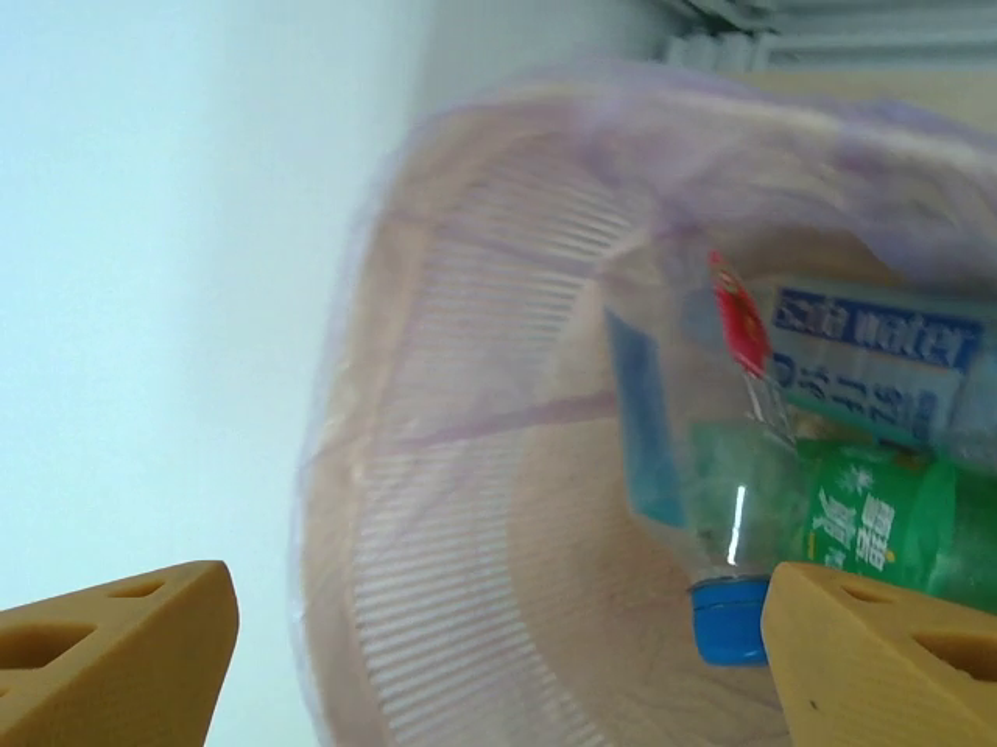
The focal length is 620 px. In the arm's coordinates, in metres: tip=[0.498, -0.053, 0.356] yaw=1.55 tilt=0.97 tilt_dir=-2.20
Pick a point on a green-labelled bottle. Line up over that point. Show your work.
Green-labelled bottle: at (873, 515)
Going straight down, the gripper lands at: (910, 477)
Gap right in the picture ≈ -0.010 m
Gap up in the picture ≈ -0.014 m
Picture right, in the arm's axes = (cos(yaw), sin(yaw)) = (cos(1.55), sin(1.55)) = (0.021, 1.000)
Picture up, in the arm's axes = (-sin(yaw), cos(yaw)) = (-1.000, 0.021)
Move = gap right * picture right + gap up * picture up = -0.010 * (0.021, 1.000) + (-0.014) * (-1.000, 0.021) = (0.014, -0.010) m
Target = tip + move = (0.498, -0.053) + (0.014, -0.010) = (0.512, -0.063) m
Length of the move = sqrt(0.014^2 + (-0.010)^2) = 0.017 m
Lined up before the move (within 0.02 m)? 0.017 < 0.02, so yes
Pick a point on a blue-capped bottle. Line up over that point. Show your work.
Blue-capped bottle: at (687, 452)
Going straight down, the gripper lands at: (910, 477)
Gap right in the picture ≈ -0.066 m
Gap up in the picture ≈ 0.006 m
Picture right, in the arm's axes = (cos(yaw), sin(yaw)) = (cos(1.55), sin(1.55)) = (0.021, 1.000)
Picture up, in the arm's axes = (-sin(yaw), cos(yaw)) = (-1.000, 0.021)
Move = gap right * picture right + gap up * picture up = -0.066 * (0.021, 1.000) + 0.006 * (-1.000, 0.021) = (-0.007, -0.066) m
Target = tip + move = (0.498, -0.053) + (-0.007, -0.066) = (0.491, -0.119) m
Length of the move = sqrt((-0.007)^2 + (-0.066)^2) = 0.066 m
Lined up before the move (within 0.02 m)? 0.066 >= 0.02, so no
